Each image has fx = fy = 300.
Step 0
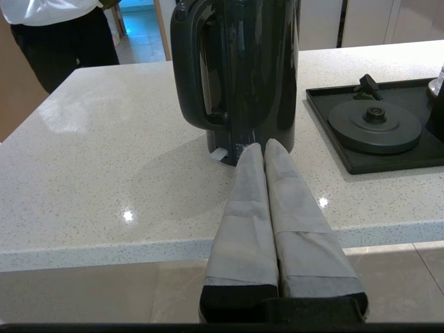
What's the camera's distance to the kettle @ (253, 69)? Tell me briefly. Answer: Roughly 33.8 centimetres.
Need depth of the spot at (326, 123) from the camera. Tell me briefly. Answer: Depth: 48.8 centimetres.
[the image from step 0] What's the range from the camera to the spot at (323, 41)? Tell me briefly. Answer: 184.5 centimetres or so.
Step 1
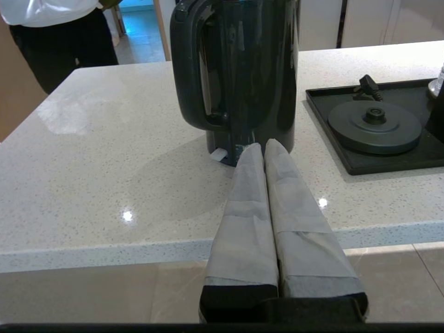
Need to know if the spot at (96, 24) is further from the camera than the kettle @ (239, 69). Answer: yes
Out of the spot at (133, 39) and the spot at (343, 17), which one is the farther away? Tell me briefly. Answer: the spot at (133, 39)
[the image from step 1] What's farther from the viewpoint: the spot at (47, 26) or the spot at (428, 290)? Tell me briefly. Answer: I think the spot at (47, 26).
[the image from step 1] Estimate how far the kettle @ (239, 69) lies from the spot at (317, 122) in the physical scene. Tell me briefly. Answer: Somewhere around 22.7 centimetres.
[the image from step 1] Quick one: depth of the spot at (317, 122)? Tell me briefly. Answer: About 51.6 centimetres from the camera.
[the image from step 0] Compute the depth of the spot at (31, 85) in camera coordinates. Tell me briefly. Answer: I'd say 220.5 centimetres.
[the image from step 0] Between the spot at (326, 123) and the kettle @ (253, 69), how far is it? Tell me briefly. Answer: 20.5 centimetres or so.
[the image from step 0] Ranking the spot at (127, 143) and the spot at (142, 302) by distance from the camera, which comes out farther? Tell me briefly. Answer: The more distant is the spot at (142, 302).
